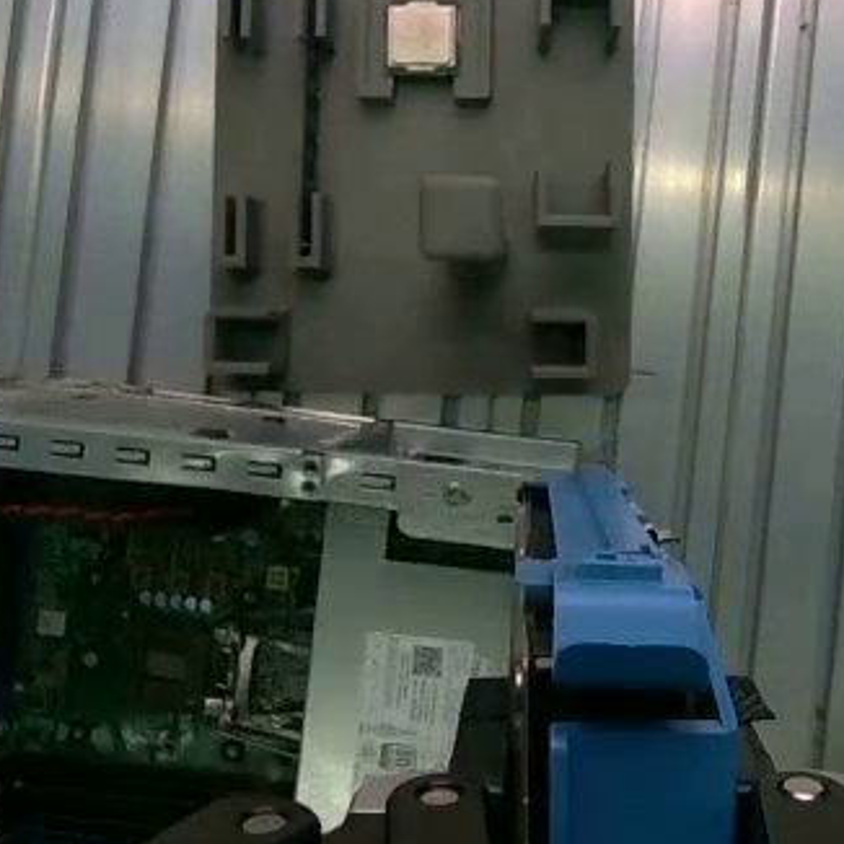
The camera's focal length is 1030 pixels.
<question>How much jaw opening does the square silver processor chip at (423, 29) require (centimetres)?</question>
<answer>3.4 cm</answer>
